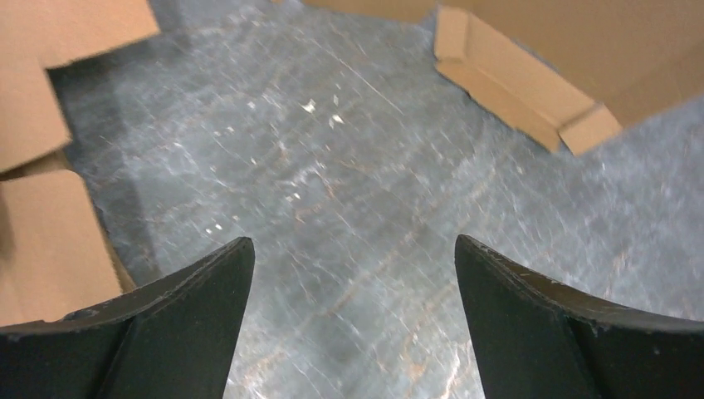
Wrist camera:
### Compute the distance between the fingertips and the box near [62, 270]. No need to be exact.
177 mm, roughly.

